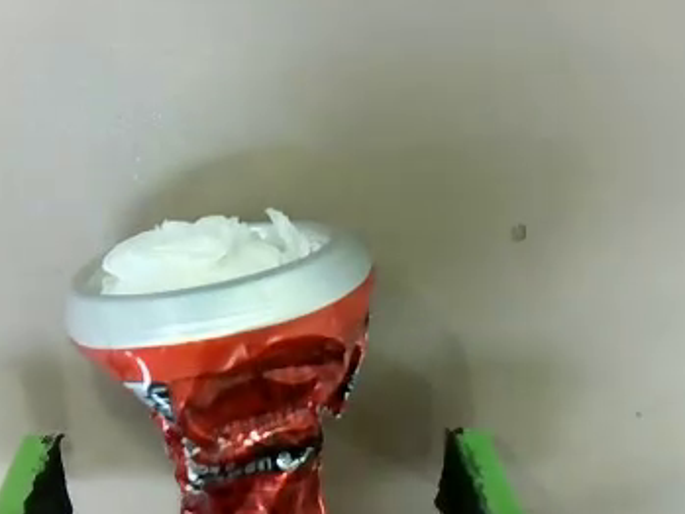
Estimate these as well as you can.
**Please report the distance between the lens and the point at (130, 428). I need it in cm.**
15.4 centimetres.

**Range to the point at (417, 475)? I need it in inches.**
6.6 inches.

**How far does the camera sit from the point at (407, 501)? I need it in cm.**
16.9 centimetres.

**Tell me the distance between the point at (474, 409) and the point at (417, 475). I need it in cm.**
2.2 centimetres.

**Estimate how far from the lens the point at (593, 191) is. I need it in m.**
0.144 metres.

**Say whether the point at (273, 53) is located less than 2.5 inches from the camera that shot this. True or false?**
False.

